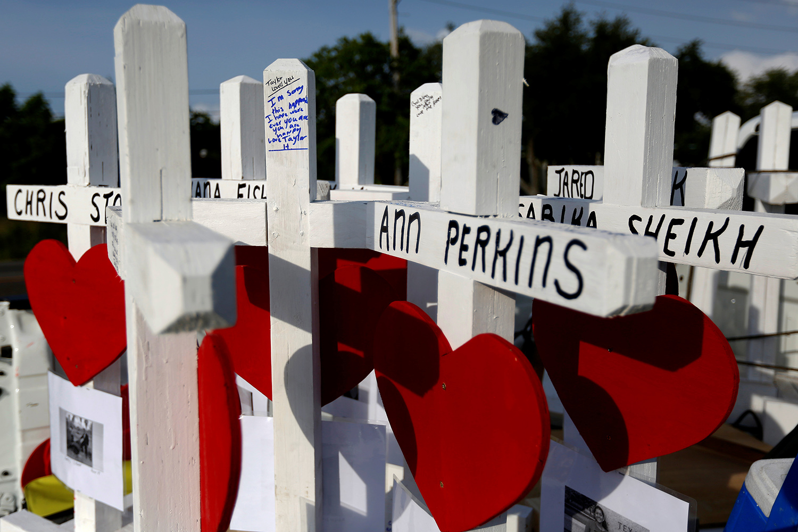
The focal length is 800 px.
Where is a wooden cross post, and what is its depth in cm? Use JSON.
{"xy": [639, 140], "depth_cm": 119.6}
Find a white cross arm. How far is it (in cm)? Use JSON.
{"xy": [499, 252], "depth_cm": 98.5}
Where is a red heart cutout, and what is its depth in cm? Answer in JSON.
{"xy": [638, 376], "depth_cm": 122.6}
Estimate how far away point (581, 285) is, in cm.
89.1
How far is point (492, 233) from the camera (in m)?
0.994
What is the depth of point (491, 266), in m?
1.002
